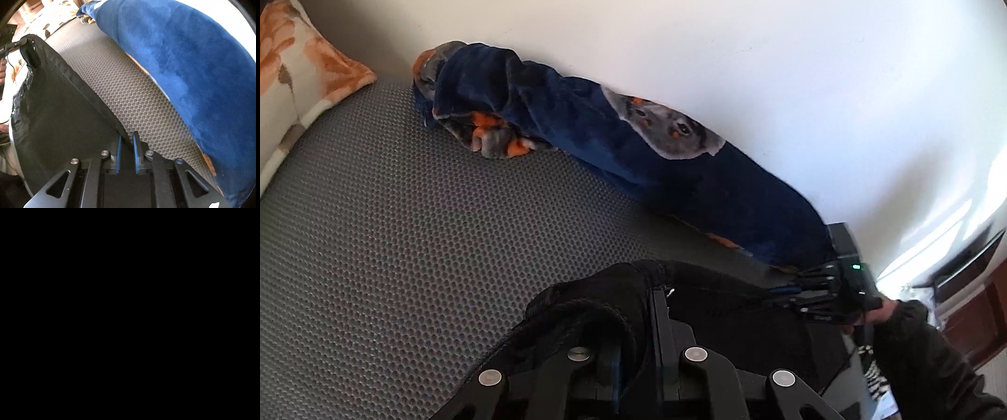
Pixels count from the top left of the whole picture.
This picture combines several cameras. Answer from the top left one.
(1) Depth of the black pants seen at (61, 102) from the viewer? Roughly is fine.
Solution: 0.14 m
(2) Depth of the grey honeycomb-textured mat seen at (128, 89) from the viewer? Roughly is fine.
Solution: 0.13 m
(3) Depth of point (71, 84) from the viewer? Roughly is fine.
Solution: 0.14 m
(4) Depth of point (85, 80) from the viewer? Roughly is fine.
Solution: 0.15 m
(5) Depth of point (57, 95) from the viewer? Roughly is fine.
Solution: 0.14 m
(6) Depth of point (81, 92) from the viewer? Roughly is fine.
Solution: 0.14 m
